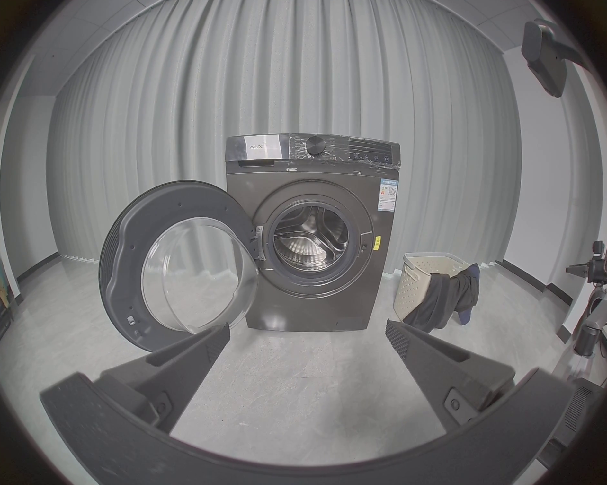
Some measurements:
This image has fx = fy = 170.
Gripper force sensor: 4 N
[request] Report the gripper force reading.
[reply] 4 N
[request] How far is point (x=246, y=285) from me, looking through this camera?
[reply] 18.8 inches
[request] distance from camera to the open door @ (x=179, y=265)?
[reply] 47.1 inches
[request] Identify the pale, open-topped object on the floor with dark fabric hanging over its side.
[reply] It is a laundry basket.
[request] Which object, point (x=233, y=315) or point (x=182, y=244), has more distance to the camera?
[reply] Point (x=182, y=244)
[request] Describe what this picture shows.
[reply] A wide-angle view past two gripper jaws shows a dark front-loading washing machine with its door open, a light basket with dark cloth beside it, and a pale curtain behind.
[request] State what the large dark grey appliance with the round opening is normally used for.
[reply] It is normally used for washing clothes.
